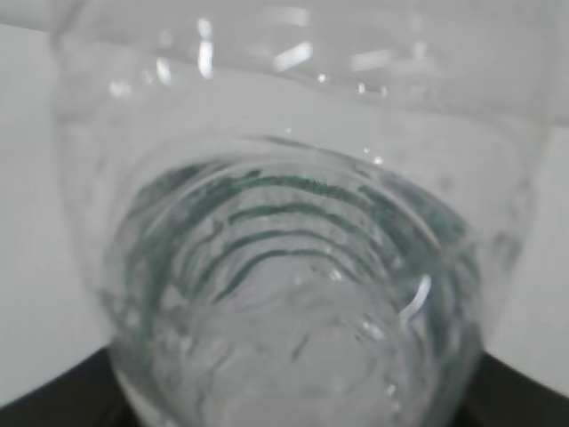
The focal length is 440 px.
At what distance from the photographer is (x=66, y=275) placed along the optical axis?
0.245 metres

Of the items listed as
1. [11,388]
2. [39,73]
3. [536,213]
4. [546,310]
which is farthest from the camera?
[39,73]

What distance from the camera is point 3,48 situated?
1.589 ft

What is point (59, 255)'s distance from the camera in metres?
0.257

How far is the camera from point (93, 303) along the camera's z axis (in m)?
0.231

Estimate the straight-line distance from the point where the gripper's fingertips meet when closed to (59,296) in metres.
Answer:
0.166

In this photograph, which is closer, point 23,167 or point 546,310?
point 546,310

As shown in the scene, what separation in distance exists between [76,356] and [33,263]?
0.242 ft

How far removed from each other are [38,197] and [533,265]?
321 mm

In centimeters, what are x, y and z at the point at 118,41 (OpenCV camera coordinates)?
(-14.3, -13.3, 37.4)

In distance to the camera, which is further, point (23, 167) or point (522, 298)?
point (23, 167)

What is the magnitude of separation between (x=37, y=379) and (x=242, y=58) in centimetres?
27.6

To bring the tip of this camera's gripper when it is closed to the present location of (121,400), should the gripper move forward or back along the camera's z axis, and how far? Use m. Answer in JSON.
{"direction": "back", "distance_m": 0.056}

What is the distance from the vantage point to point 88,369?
75mm

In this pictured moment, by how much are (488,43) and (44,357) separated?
373mm

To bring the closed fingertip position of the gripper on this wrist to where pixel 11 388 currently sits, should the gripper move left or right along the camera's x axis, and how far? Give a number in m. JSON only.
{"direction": "left", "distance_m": 0.120}

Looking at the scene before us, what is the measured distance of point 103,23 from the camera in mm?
379

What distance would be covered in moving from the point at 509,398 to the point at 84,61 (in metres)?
0.391

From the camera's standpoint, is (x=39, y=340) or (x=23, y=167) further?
(x=23, y=167)

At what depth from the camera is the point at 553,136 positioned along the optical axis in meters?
0.396

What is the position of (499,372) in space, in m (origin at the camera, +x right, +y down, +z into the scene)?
(0.035, 0.029, 0.072)

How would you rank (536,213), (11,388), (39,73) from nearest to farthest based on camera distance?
(11,388) < (536,213) < (39,73)

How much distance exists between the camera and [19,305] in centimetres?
22.8

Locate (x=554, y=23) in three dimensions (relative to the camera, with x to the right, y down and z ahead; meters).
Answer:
(0.217, -0.141, 0.356)

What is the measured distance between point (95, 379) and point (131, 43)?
0.356m

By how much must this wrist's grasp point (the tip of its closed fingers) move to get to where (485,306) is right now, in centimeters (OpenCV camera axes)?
(11.1, 3.4, 12.1)

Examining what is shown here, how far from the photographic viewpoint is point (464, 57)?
0.360m
